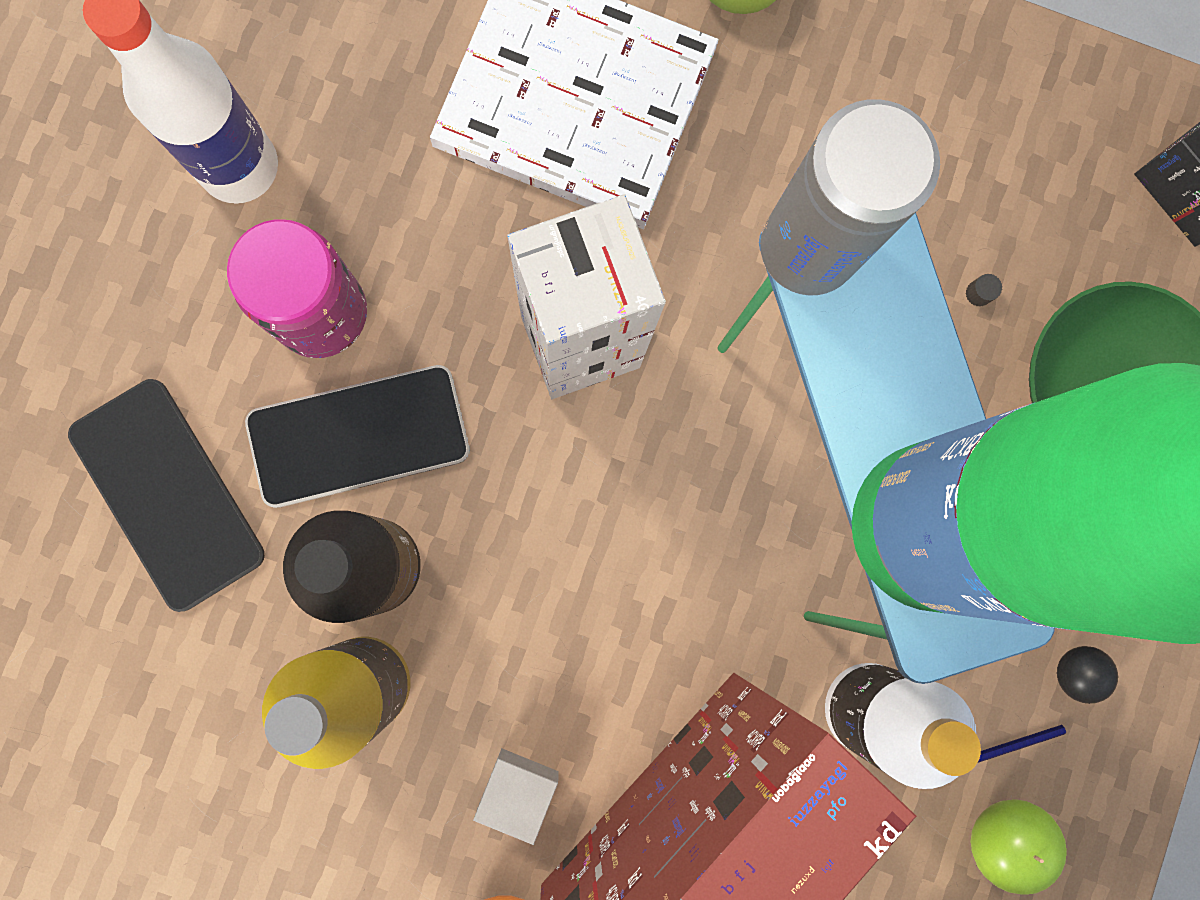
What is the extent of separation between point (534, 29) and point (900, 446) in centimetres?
43.9

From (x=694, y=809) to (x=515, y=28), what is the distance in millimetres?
560

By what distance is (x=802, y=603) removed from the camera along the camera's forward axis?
0.806 meters

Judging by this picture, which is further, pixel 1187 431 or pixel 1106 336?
pixel 1106 336

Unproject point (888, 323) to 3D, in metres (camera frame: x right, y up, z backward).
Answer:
(0.152, 0.067, -0.591)

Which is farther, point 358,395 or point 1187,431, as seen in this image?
point 358,395

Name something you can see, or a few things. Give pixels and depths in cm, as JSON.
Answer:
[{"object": "phone", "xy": [166, 495], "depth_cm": 79.1}]

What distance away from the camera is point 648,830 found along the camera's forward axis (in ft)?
2.125

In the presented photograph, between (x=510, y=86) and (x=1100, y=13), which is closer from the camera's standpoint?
(x=510, y=86)

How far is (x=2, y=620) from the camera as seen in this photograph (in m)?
0.786

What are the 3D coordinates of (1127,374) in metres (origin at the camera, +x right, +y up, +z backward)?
(0.166, 0.024, -0.351)

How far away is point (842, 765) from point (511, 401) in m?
0.393

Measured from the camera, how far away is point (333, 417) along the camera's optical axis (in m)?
0.800

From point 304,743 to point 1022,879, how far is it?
0.479 metres

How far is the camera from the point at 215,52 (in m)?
0.833

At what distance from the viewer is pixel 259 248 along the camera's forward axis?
698 mm

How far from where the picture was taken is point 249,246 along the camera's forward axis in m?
0.698

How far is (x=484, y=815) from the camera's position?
742mm
